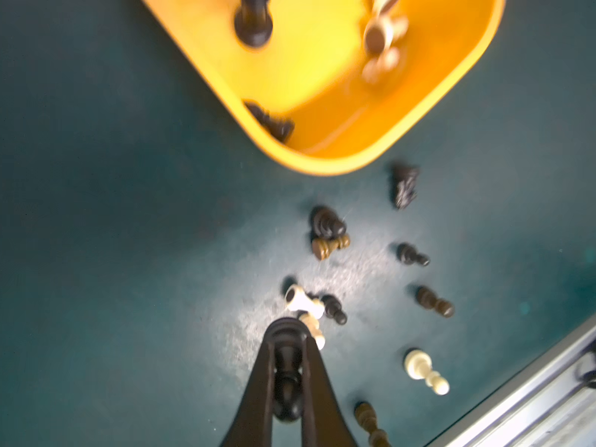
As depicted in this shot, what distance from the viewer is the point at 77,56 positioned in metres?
0.146

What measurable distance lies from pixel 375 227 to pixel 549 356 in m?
0.216

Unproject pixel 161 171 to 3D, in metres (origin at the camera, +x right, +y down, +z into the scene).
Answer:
(-0.092, -0.033, 0.163)

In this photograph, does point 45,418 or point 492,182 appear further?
point 492,182

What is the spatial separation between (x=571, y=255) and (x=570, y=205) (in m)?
0.045

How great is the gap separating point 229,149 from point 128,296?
0.116 m

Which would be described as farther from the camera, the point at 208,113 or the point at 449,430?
the point at 449,430

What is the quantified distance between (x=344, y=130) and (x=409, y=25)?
80 millimetres

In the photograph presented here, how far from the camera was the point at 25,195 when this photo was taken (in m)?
0.146

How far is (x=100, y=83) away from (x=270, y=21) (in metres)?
0.114

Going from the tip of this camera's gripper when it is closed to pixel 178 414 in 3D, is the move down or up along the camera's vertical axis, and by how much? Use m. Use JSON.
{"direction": "down", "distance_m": 0.081}

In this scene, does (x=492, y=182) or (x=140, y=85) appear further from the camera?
(x=492, y=182)

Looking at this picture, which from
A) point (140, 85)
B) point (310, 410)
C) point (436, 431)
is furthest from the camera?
point (436, 431)

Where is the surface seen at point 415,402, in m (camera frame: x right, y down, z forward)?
(0.100, 0.145, 0.225)

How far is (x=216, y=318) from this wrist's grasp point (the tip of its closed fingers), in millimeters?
101

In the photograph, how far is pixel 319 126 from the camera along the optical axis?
0.583 feet

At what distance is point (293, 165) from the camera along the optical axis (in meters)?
0.118

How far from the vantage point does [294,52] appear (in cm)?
16.9

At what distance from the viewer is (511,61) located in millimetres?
215

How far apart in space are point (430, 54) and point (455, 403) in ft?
0.882

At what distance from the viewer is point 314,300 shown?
7.45 inches

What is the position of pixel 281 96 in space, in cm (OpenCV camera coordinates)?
(-1.2, -8.2, 16.9)

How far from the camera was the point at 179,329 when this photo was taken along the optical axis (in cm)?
17.5

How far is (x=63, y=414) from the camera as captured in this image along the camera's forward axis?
16.2cm

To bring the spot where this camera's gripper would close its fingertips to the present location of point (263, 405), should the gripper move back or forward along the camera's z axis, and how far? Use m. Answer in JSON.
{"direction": "back", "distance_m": 0.031}

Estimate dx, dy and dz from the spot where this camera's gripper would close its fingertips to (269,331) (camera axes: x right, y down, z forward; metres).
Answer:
(-0.006, -0.010, 0.000)

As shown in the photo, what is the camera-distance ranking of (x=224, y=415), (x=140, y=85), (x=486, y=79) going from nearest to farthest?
(x=140, y=85) < (x=224, y=415) < (x=486, y=79)
